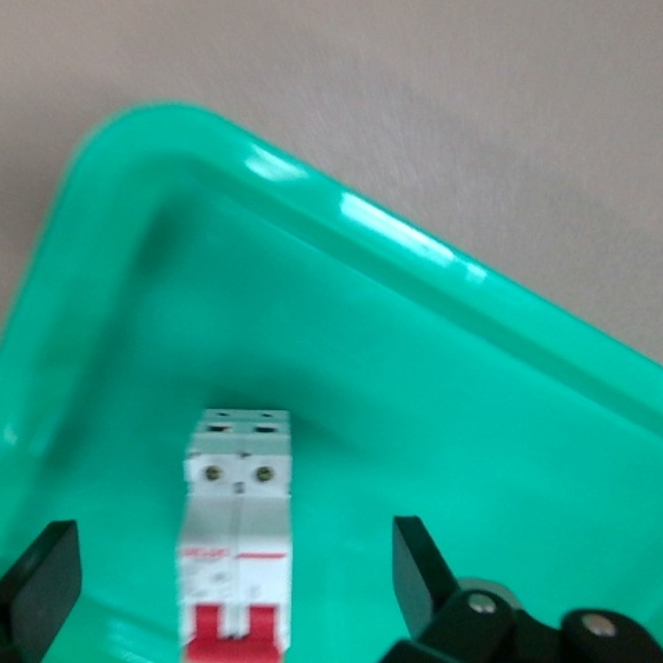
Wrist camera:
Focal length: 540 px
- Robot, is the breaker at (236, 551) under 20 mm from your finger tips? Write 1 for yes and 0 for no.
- 1
